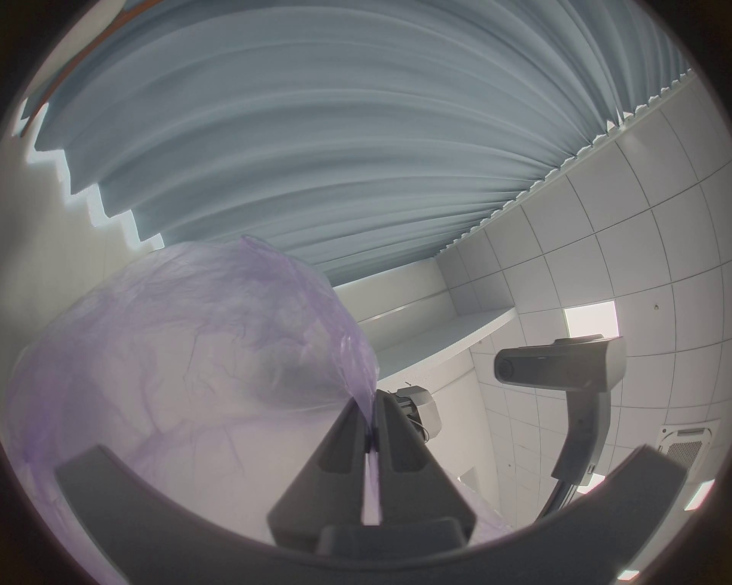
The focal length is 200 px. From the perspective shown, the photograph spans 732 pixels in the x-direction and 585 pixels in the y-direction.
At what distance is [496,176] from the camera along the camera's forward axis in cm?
99.1

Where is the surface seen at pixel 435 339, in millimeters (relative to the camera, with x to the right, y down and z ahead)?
(808, 534, 2195)

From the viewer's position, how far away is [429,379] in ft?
8.63

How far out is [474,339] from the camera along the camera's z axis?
1798mm

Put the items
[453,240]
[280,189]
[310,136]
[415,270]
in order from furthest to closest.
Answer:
1. [415,270]
2. [453,240]
3. [280,189]
4. [310,136]

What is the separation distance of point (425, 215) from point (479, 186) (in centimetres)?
43.2

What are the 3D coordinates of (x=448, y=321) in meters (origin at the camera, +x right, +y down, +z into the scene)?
(1.258, 0.429, 2.883)

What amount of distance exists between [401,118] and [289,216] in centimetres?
64.7

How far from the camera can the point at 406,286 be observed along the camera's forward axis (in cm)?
291.5

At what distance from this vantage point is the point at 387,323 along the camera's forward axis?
281.1 cm

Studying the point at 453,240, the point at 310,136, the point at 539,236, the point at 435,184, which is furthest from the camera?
the point at 453,240

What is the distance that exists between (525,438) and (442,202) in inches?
125.59

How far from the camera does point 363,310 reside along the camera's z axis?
9.198 feet

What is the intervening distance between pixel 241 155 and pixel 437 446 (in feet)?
12.26

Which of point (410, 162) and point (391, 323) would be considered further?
point (391, 323)

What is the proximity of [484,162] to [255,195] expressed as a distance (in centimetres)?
113.5

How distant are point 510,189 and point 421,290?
1.89 metres

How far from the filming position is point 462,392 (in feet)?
8.69

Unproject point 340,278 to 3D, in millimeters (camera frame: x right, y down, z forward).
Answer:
(-317, -190, 2408)

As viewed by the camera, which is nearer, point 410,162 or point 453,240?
point 410,162

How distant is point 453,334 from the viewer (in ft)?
6.89

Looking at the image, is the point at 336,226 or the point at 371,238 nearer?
the point at 336,226

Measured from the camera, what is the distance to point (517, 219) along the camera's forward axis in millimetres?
1580
